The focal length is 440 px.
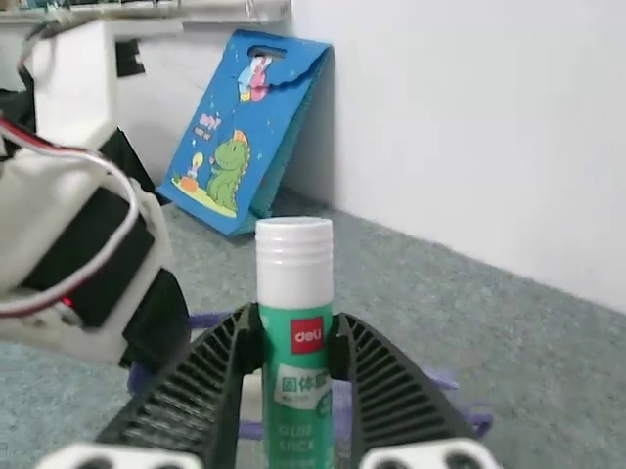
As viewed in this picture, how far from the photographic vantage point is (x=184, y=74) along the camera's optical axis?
78.3 cm

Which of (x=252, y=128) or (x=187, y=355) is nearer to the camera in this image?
(x=187, y=355)

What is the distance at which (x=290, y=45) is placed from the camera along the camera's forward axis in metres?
0.56

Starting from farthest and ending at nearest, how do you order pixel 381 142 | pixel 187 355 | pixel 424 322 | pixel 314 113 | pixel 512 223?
pixel 314 113
pixel 381 142
pixel 512 223
pixel 424 322
pixel 187 355

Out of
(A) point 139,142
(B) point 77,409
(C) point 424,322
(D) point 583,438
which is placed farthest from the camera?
(A) point 139,142

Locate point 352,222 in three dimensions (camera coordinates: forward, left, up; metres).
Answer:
(0.581, -0.039, 0.017)

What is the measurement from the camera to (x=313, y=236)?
0.11m

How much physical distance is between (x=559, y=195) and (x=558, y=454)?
226 millimetres

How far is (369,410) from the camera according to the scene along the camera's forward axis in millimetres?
88

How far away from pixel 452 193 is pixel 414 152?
0.209 feet

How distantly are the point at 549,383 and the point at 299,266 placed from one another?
1.028ft

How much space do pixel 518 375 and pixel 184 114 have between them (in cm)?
71.8

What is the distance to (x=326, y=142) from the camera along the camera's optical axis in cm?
59.2

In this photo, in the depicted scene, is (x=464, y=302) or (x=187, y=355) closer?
(x=187, y=355)

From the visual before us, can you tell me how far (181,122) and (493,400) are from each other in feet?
2.41

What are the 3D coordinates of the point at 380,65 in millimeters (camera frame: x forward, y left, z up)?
(494, -65, 189)

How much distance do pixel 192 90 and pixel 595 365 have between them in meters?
0.72

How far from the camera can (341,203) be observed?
611mm

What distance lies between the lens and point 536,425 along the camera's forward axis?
314mm

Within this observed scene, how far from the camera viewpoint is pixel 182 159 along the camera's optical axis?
631 millimetres

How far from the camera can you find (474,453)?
7.3 cm

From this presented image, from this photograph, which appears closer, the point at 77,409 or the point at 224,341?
the point at 224,341

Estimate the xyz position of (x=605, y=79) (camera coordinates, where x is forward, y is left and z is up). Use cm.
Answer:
(35.4, -22.7, 12.5)
